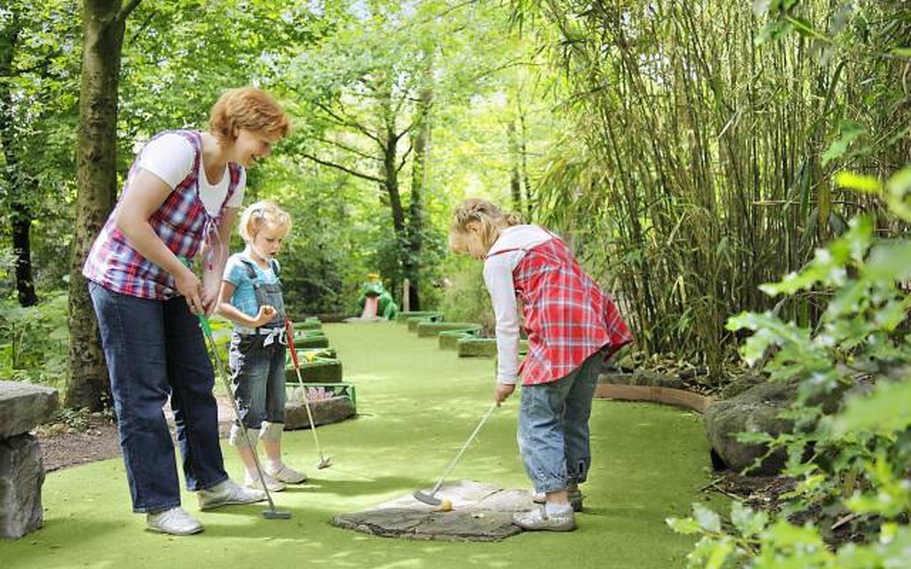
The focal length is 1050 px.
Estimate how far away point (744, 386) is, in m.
4.902
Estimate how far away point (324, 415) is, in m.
5.668
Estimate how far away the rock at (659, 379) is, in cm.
613.3
